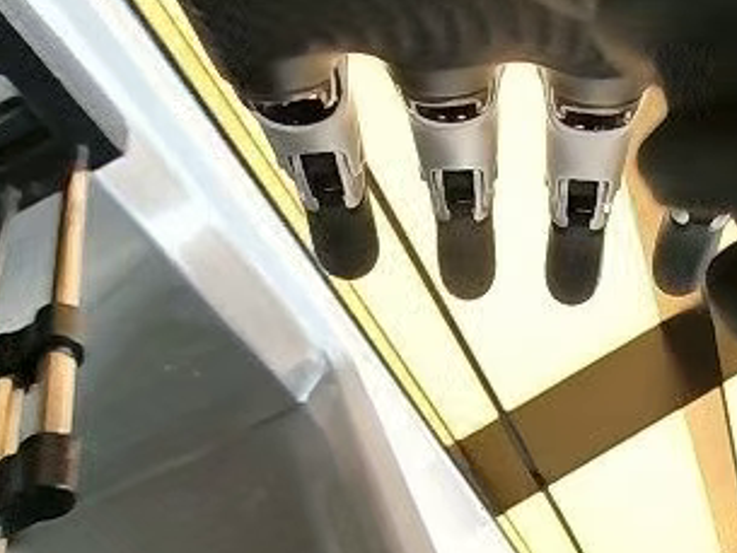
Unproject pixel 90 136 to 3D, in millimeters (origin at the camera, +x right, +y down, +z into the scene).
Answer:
(-95, -46, 303)

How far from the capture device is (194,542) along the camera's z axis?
0.364m

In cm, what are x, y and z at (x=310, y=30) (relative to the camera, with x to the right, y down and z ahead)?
(-0.5, -2.5, 8.7)

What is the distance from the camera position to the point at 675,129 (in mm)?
62

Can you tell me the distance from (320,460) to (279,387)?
5.3cm

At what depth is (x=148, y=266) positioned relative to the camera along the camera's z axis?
14.00 inches

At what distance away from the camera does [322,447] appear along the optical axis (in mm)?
381

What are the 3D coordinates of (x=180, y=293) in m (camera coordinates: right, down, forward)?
(-0.083, 0.010, 0.368)

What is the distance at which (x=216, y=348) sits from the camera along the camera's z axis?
0.388 m

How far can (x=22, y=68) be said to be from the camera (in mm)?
291

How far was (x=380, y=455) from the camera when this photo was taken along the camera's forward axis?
1.189ft

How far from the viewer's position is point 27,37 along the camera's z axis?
292mm

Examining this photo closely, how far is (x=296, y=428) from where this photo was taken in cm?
40.2
